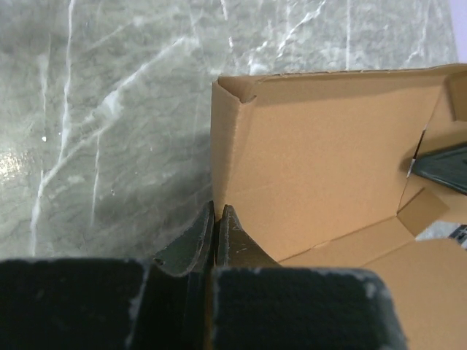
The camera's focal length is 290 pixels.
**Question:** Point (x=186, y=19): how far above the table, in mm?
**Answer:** 0

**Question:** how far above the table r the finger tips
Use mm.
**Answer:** 72

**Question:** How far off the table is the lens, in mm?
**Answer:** 200

